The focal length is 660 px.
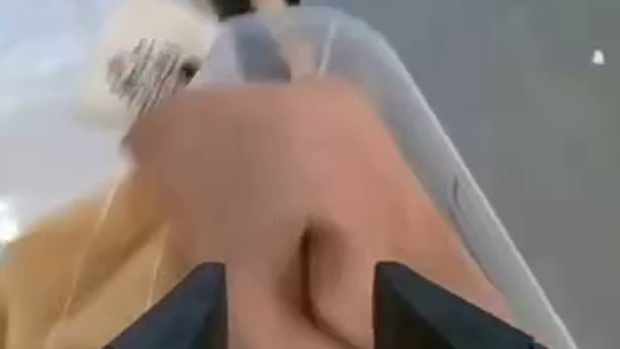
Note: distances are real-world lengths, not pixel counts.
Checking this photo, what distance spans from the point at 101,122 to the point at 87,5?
0.279ft

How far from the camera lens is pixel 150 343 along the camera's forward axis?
7.4 centimetres

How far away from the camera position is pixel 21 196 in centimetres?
32.3

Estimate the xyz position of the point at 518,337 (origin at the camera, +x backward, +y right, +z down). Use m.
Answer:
(-0.079, 0.024, 0.019)

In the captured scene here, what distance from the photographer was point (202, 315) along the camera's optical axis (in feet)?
0.269

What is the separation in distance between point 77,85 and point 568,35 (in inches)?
51.45

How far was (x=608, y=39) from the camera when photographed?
1.465 m

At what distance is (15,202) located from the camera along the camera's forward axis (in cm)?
32.0

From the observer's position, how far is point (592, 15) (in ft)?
4.889

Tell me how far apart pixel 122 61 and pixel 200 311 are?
31.1cm

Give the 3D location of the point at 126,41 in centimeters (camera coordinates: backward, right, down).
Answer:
(-37.5, -10.8, -7.8)

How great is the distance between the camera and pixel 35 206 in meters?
0.321

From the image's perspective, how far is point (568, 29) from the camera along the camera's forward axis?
1460 millimetres

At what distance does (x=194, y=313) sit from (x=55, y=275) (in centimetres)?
16.5

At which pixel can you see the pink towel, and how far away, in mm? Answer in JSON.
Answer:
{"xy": [277, 196], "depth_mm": 201}
